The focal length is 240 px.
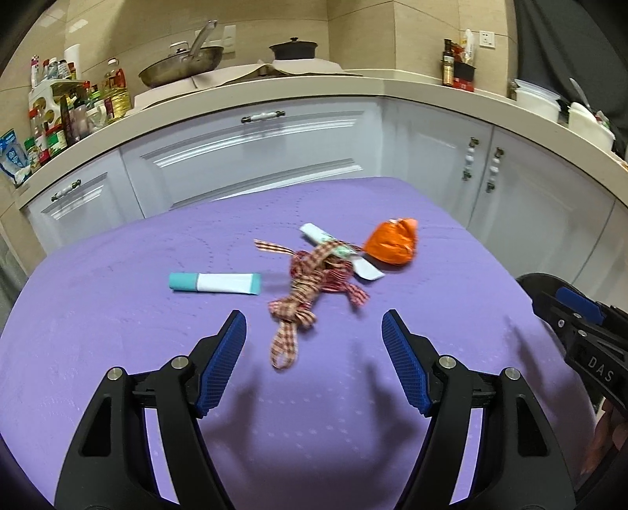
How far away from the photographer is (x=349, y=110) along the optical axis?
2.166 feet

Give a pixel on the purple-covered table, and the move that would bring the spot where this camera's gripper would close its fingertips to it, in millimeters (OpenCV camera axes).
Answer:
[118,314], offset (-202, 27, 51)

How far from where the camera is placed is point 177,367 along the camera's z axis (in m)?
0.068

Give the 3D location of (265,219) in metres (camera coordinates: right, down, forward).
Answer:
(-0.061, -0.042, 0.290)

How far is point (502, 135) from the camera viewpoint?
1.258 feet

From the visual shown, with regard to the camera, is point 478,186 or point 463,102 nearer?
point 463,102

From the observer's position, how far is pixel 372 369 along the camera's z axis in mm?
147

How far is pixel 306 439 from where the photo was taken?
0.113 metres

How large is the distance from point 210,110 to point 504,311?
2.211ft

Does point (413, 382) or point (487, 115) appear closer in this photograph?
point (413, 382)

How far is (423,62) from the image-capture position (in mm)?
691

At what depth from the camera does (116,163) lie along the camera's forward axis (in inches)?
17.01

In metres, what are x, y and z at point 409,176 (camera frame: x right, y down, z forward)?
(0.312, -0.258, 0.738)

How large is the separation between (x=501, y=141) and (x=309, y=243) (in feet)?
1.724

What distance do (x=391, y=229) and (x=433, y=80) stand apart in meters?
0.993

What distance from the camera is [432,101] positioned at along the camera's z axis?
508 millimetres

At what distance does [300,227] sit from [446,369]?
0.225 m

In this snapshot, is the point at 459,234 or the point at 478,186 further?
the point at 478,186
